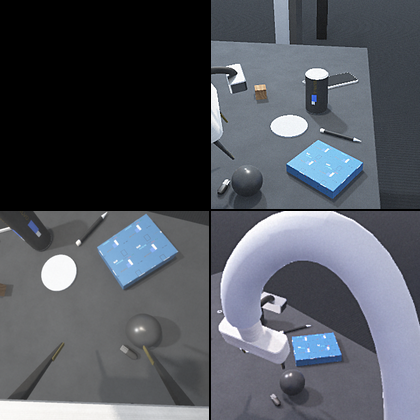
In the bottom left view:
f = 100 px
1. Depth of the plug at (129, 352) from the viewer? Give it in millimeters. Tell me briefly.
The plug at (129, 352) sits 219 millimeters from the camera.
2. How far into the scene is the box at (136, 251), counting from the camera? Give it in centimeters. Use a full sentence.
The box at (136, 251) has a depth from the camera of 22.9 centimeters.
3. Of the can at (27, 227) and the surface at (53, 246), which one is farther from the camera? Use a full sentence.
Of the two, the surface at (53, 246) and the can at (27, 227), the farther is the surface at (53, 246).
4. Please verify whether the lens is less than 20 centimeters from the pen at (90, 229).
No.
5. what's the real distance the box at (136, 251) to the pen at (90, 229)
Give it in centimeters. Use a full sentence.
The vector from the box at (136, 251) to the pen at (90, 229) has a length of 14.2 centimeters.
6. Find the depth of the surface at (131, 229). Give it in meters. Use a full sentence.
From the viewpoint of this photo, the surface at (131, 229) is 0.236 meters away.
